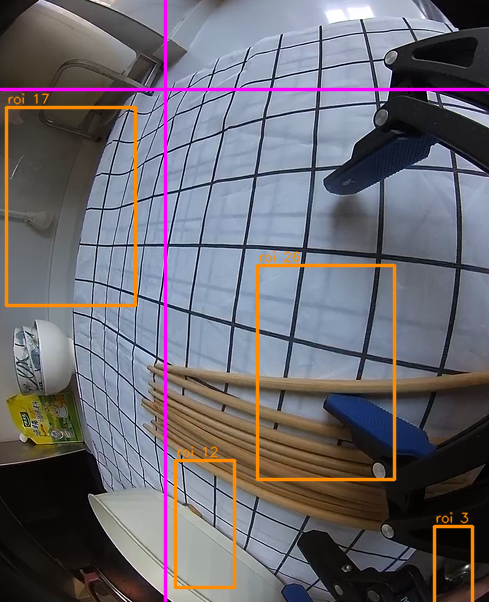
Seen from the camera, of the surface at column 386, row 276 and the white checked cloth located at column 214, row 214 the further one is the white checked cloth located at column 214, row 214.
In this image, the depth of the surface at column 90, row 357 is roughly 28.7 cm.
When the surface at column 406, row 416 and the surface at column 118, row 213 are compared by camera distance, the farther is the surface at column 118, row 213.
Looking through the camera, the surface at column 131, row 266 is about 22.7 cm away.
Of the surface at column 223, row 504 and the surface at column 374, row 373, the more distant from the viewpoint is the surface at column 223, row 504.
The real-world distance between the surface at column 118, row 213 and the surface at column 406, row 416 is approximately 32.5 cm.
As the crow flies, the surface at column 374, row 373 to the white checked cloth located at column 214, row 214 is 13.8 cm.
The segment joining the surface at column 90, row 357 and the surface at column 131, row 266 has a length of 16.3 cm.
